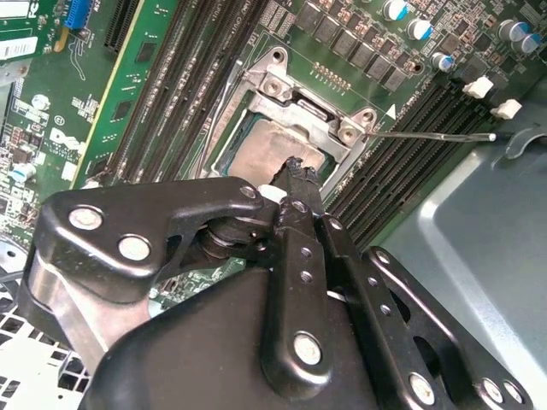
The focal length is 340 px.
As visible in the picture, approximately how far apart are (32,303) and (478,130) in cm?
20.6

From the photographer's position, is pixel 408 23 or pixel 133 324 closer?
pixel 133 324

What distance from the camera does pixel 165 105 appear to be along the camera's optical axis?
172mm

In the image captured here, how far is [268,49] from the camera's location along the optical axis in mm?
161

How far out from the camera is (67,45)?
0.524 feet

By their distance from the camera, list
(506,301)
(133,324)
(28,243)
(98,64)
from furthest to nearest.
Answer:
(28,243) → (98,64) → (506,301) → (133,324)

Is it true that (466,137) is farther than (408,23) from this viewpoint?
Yes

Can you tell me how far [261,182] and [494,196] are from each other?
0.394ft

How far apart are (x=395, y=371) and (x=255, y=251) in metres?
0.06

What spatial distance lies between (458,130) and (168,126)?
0.508 ft

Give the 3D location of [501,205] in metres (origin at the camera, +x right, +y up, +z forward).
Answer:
(0.112, -0.001, 0.164)

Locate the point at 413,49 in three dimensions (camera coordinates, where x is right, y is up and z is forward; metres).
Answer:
(0.068, 0.074, 0.161)

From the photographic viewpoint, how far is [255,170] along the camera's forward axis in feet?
0.61

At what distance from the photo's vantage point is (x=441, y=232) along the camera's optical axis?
18.8cm

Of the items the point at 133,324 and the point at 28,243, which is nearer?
the point at 133,324

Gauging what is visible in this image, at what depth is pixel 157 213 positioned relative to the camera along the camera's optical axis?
0.08 meters

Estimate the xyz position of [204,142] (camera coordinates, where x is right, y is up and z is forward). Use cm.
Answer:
(-3.6, 3.3, 18.4)

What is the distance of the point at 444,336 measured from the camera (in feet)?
0.31

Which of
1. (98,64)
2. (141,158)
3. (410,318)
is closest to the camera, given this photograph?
(410,318)

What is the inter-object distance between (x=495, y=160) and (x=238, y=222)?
149 millimetres

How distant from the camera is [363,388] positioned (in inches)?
2.68

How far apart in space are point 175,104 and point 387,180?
12.4 cm

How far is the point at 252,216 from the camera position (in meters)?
0.11
